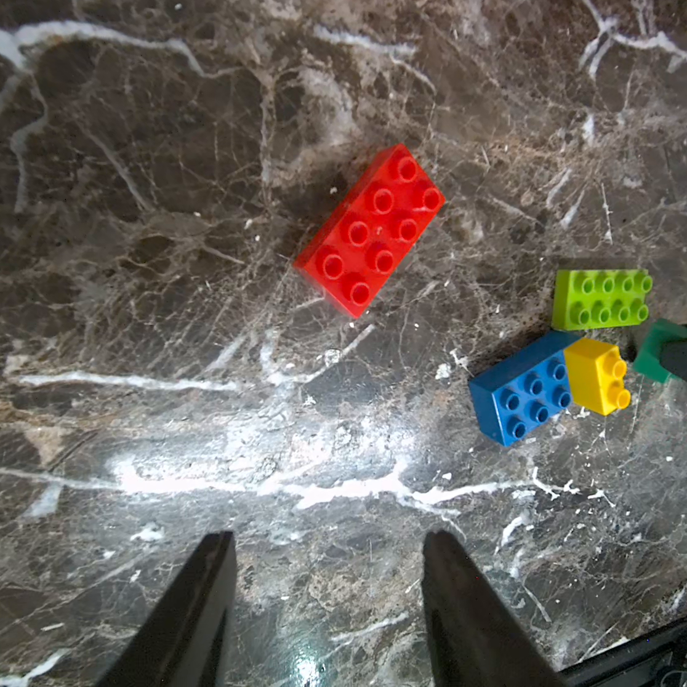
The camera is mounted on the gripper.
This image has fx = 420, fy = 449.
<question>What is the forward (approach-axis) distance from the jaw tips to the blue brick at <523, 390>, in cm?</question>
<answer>11.3 centimeters or so.</answer>
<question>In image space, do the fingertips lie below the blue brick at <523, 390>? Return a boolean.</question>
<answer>True.</answer>
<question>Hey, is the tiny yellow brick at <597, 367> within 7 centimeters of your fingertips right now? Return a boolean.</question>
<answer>False</answer>
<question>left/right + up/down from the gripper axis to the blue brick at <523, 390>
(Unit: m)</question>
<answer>The sideways and vertical offset from the gripper's axis to the blue brick at <523, 390> is 0.101 meters right and 0.040 meters down.</answer>
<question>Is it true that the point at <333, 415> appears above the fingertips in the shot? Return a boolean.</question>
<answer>True.</answer>
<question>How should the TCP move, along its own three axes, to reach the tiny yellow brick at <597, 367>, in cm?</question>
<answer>Go 13.4 centimeters right, 2.5 centimeters down and 11.0 centimeters forward.</answer>
